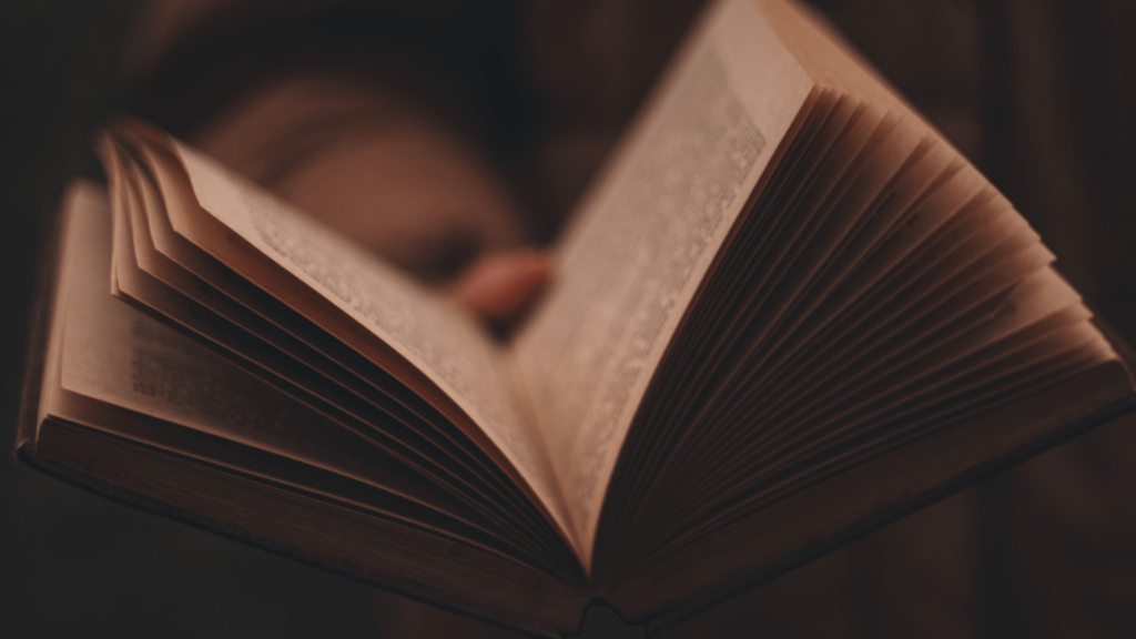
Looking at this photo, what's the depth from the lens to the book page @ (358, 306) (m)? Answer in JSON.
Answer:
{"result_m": 0.145}
